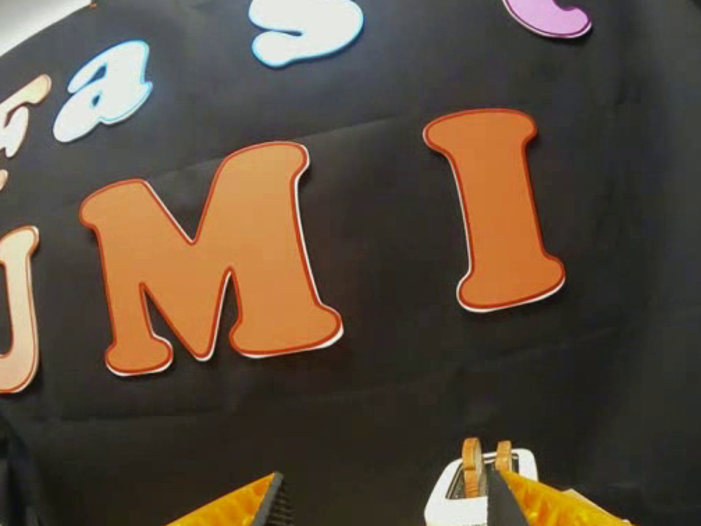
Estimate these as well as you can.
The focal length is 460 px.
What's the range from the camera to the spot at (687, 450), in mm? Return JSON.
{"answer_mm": 486}
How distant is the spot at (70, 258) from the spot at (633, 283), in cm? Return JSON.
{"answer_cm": 74.6}
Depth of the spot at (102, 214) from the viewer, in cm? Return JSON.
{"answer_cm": 51.0}
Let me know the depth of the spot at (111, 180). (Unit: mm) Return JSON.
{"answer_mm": 521}
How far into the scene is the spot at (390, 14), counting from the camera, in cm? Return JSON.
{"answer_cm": 54.3}
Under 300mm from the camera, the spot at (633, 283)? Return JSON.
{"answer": false}
